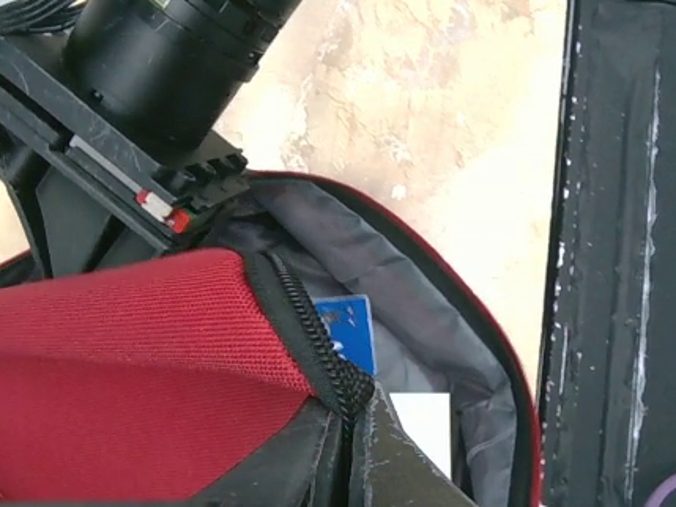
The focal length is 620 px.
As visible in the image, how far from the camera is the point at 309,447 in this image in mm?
96

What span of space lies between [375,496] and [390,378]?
294 mm

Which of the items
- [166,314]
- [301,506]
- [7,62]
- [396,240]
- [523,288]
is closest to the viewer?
[301,506]

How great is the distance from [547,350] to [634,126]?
0.582 feet

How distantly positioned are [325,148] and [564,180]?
0.556 feet

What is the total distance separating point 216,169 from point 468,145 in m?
0.23

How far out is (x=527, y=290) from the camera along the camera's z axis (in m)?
0.41

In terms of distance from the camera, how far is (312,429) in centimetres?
10.6

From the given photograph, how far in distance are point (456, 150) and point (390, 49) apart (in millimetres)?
87

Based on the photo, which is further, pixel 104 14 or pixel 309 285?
pixel 309 285

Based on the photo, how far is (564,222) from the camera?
1.372 ft

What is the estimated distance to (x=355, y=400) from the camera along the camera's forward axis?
12.1cm

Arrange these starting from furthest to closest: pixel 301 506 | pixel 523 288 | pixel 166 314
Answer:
pixel 523 288
pixel 166 314
pixel 301 506

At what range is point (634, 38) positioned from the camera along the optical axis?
0.45m

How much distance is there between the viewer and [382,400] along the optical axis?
12.4cm

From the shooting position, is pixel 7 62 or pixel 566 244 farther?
pixel 566 244

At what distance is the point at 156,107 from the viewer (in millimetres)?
217

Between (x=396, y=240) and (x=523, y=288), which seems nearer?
(x=396, y=240)

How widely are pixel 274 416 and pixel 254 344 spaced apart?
0.78 inches

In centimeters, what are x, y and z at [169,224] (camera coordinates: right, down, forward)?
(-5.8, -1.0, 21.7)

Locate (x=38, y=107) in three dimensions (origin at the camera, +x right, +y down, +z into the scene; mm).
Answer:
(-101, -49, 218)

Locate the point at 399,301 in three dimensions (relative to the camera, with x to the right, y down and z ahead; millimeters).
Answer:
(36, 28, 352)

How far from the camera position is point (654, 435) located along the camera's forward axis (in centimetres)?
38.5
